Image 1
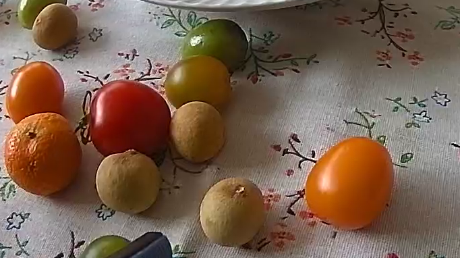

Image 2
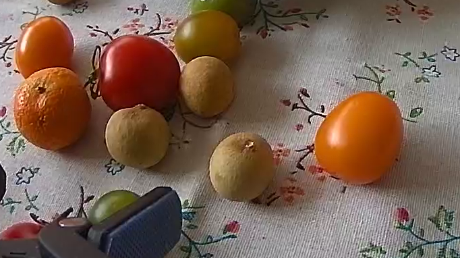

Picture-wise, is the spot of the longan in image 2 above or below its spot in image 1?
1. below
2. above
2
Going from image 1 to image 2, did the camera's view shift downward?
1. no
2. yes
2
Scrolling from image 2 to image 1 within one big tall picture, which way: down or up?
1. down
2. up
2
